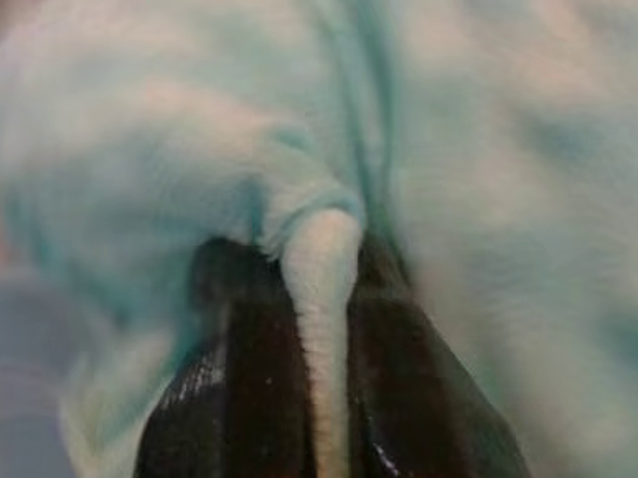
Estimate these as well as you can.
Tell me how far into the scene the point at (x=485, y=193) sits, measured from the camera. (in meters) Close to 0.095 meters.
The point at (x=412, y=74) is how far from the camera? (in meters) It's 0.108 meters away.
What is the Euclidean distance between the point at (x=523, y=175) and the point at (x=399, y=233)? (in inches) Around 0.7 inches.
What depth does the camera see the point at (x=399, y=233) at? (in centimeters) Approximately 9.8 centimeters.
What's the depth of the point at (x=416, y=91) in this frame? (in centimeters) It's roughly 10.6 centimeters from the lens.
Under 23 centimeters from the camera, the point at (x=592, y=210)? yep
